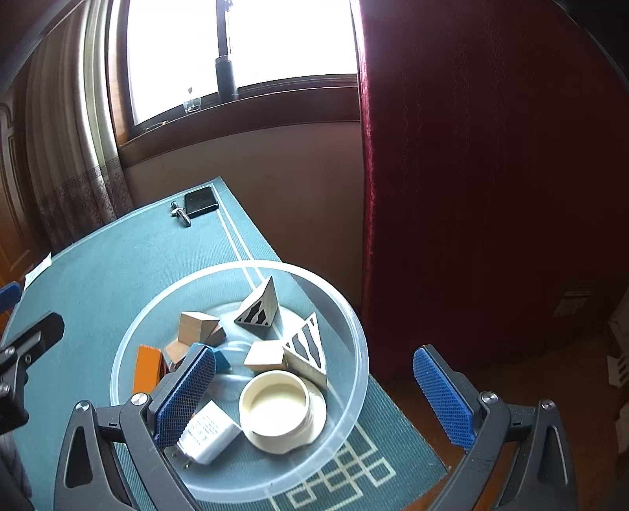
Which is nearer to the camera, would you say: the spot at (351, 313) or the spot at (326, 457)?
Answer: the spot at (326, 457)
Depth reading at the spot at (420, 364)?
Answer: ~3.9 inches
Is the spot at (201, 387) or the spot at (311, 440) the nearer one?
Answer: the spot at (201, 387)
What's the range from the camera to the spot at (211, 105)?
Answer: ~24.7 inches
